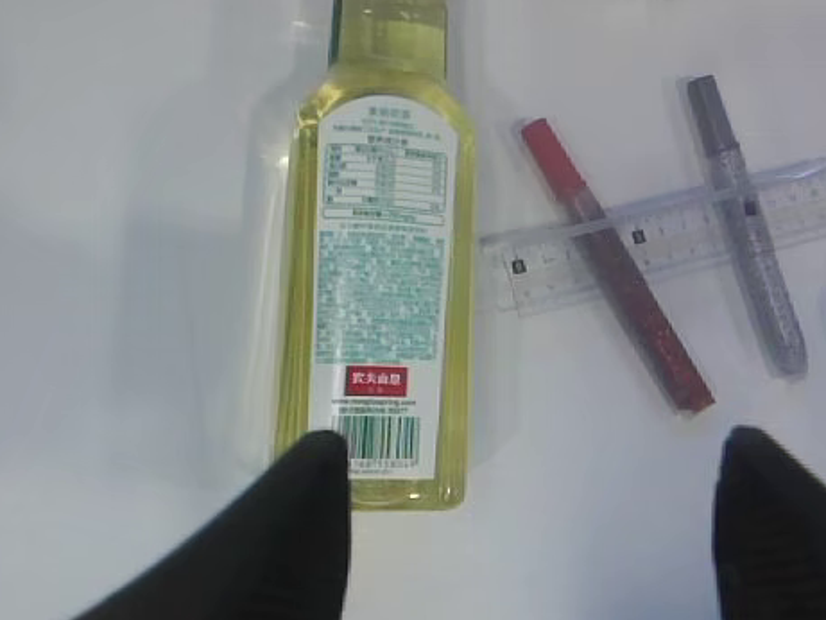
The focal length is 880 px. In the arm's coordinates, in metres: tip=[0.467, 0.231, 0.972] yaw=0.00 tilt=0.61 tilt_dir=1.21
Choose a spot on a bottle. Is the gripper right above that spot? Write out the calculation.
Bottle: at (380, 192)
Spot straight below the gripper: (408, 457)
Offset right in the image ≈ -0.011 m
Offset up in the image ≈ 0.080 m
Image right, in the arm's axes = (cos(yaw), sin(yaw)) = (cos(0.00), sin(0.00)) = (1.000, 0.000)
Image up, in the arm's axes = (-sin(yaw), cos(yaw)) = (0.000, 1.000)
Move = offset right · image right + offset up · image up = -0.011 · (1.000, 0.000) + 0.080 · (0.000, 1.000) = (-0.011, 0.080) m
Target = tip + move = (0.467, 0.231) + (-0.011, 0.080) = (0.456, 0.311) m
Distance to move = √((-0.011)² + 0.080²) = 0.081 m
Lined up (within 0.02 m)? 0.081 ≥ 0.02, so no
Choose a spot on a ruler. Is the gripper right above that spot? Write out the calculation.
Ruler: at (536, 269)
Spot straight below the gripper: (408, 457)
Offset right in the image ≈ 0.052 m
Offset up in the image ≈ 0.068 m
Image right, in the arm's axes = (cos(yaw), sin(yaw)) = (cos(0.00), sin(0.00)) = (1.000, 0.000)
Image up, in the arm's axes = (-sin(yaw), cos(yaw)) = (0.000, 1.000)
Move = offset right · image right + offset up · image up = 0.052 · (1.000, 0.000) + 0.068 · (0.000, 1.000) = (0.052, 0.068) m
Target = tip + move = (0.467, 0.231) + (0.052, 0.068) = (0.519, 0.299) m
Distance to move = √(0.052² + 0.068²) = 0.086 m
Lined up (within 0.02 m)? 0.086 ≥ 0.02, so no
